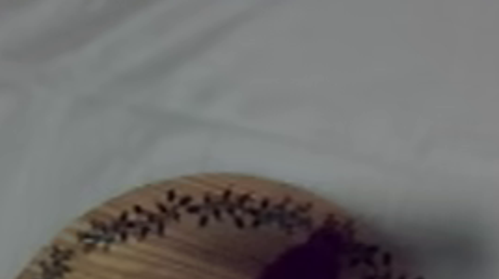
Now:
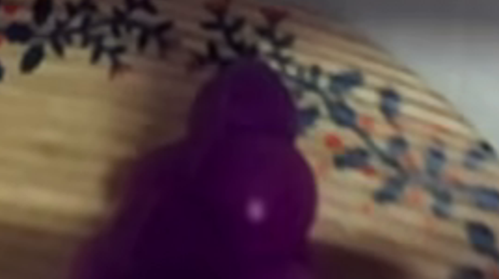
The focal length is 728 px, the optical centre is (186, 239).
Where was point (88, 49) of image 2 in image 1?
[279, 223]
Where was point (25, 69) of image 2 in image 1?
[253, 226]
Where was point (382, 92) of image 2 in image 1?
[386, 256]
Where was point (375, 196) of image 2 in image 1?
out of view
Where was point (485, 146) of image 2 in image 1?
out of view
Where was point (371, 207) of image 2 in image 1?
out of view
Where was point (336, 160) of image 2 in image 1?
out of view
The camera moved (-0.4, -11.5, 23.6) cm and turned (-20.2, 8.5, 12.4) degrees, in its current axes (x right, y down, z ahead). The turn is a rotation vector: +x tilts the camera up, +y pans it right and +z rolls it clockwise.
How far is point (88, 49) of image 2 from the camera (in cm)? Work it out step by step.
Same point in image 1: (279, 223)
Lens distortion: too large to triangulate
Estimated depth ≈ 15.8 cm
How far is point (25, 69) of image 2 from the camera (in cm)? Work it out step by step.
Same point in image 1: (253, 226)
Lens distortion: too large to triangulate
Estimated depth ≈ 16.2 cm
